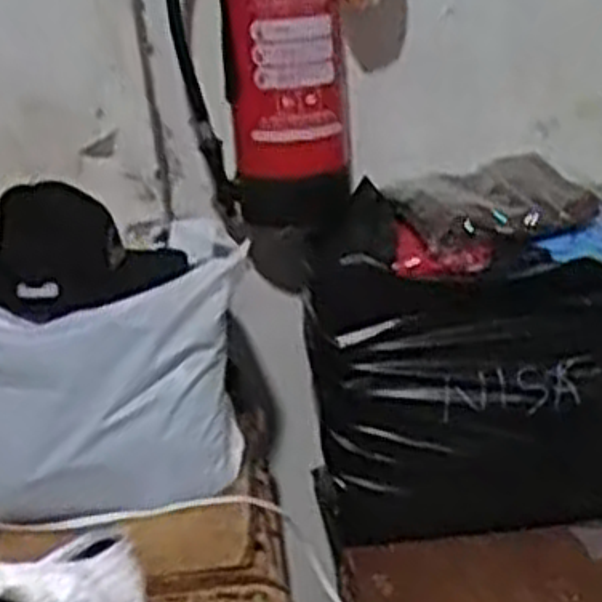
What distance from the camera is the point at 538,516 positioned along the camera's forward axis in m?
1.61

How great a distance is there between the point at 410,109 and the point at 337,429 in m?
0.48

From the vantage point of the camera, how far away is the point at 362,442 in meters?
1.59

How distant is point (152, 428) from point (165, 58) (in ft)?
1.72

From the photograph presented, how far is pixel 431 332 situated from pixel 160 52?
52.2 cm

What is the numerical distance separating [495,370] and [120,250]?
52.3 centimetres

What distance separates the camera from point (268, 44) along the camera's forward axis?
5.069 ft

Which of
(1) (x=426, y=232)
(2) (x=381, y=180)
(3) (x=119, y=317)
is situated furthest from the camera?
(2) (x=381, y=180)

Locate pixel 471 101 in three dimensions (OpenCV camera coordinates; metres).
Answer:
(0.258, -0.300, 1.724)

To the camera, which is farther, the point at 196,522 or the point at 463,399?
the point at 463,399

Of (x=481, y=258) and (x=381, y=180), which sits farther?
(x=381, y=180)

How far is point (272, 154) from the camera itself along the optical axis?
1646 millimetres

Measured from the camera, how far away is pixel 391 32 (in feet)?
5.27

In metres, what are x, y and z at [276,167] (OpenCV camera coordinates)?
(-0.034, -0.191, 1.656)

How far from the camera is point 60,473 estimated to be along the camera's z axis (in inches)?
52.70

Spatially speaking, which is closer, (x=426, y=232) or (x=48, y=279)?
(x=48, y=279)

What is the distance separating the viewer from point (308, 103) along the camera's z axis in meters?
1.59

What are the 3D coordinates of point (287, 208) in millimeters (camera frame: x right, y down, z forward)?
(-19, -135, 1702)

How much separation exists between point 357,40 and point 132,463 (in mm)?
660

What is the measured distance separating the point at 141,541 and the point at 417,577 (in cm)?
44.5

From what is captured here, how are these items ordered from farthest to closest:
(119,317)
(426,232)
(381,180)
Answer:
(381,180) → (426,232) → (119,317)

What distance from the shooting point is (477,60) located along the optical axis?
1705 millimetres

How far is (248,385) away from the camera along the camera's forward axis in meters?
1.76
